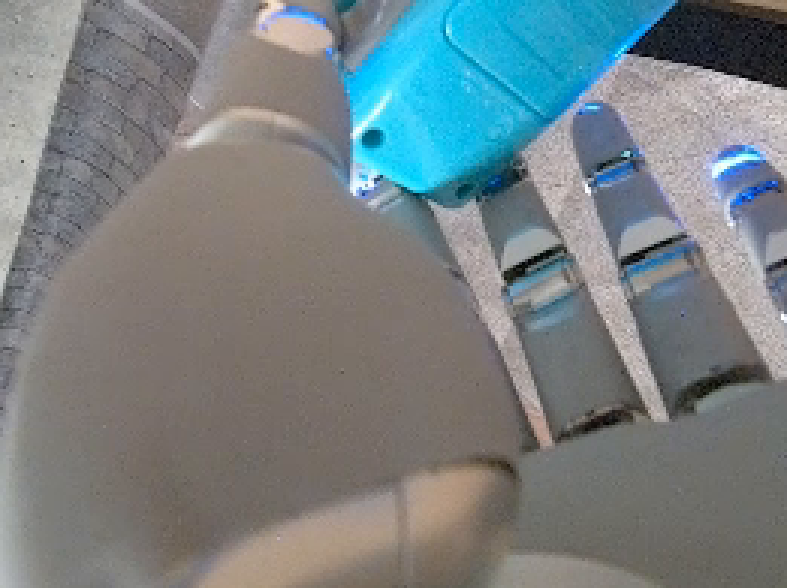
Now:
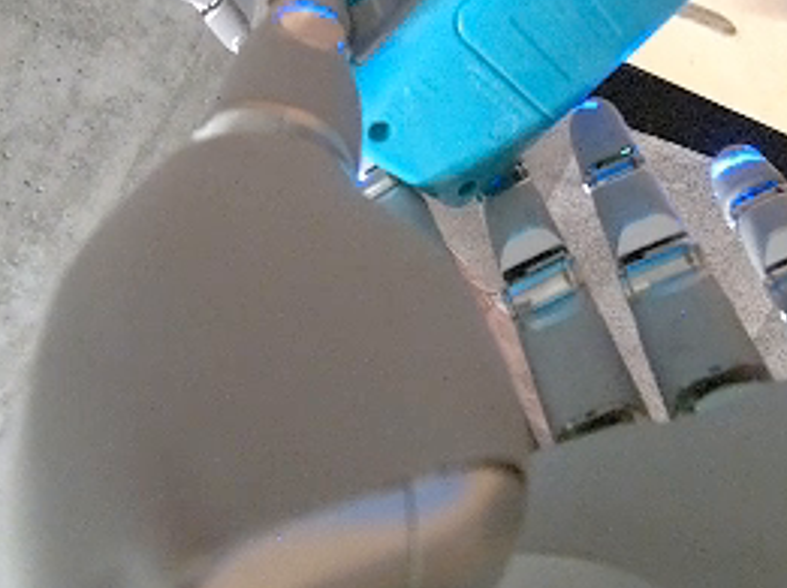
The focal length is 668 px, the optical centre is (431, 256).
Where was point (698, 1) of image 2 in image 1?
out of view
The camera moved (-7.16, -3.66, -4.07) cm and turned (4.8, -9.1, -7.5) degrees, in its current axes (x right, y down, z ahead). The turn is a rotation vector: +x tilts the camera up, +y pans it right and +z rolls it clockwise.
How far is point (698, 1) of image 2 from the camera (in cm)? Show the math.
In image 1: out of view, so can't triangulate
Depth ~ 22.5 cm
